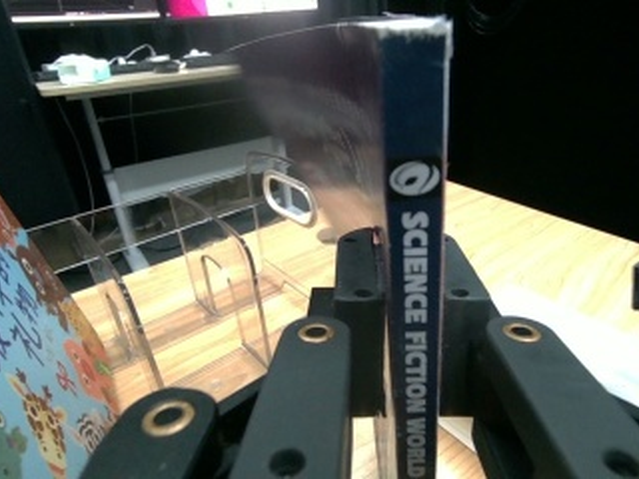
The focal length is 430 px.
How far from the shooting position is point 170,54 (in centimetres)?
181.1

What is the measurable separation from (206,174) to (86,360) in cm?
170.6

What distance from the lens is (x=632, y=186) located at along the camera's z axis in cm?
121.9

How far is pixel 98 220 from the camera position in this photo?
37.0 cm

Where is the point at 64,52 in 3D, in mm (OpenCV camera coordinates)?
(-909, -670, 1608)

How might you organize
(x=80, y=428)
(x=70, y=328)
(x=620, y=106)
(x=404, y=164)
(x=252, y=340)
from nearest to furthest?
1. (x=404, y=164)
2. (x=80, y=428)
3. (x=70, y=328)
4. (x=252, y=340)
5. (x=620, y=106)

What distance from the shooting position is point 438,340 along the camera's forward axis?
0.224ft

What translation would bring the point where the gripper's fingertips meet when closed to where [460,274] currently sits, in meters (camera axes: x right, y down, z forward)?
(0.010, 0.000, -0.025)

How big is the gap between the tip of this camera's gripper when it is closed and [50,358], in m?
0.221

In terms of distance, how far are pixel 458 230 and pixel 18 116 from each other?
1.411 m

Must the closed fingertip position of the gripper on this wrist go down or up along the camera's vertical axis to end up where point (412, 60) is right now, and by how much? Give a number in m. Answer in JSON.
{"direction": "up", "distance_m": 0.029}

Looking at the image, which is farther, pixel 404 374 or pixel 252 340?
pixel 252 340

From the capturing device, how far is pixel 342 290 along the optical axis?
8.3 cm

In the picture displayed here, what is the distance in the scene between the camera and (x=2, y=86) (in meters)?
1.334

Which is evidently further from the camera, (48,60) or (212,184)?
(48,60)

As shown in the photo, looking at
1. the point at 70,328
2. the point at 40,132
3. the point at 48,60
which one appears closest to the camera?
the point at 70,328

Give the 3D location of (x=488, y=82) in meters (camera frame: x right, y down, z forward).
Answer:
(0.616, -0.572, 1.533)

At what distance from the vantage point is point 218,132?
2.057 meters

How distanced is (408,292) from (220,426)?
0.033 metres

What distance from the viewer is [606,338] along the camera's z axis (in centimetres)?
35.5

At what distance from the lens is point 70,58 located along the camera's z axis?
1.264 metres

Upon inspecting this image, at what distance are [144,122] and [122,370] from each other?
5.650 feet

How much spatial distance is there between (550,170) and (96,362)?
1494 mm

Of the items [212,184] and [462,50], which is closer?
[212,184]

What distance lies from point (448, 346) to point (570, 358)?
0.022 meters

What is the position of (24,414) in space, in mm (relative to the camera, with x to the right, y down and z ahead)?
(-119, 71, 183)

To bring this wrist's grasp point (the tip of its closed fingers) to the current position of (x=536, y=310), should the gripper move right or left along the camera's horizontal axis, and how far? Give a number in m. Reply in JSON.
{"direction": "right", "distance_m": 0.187}
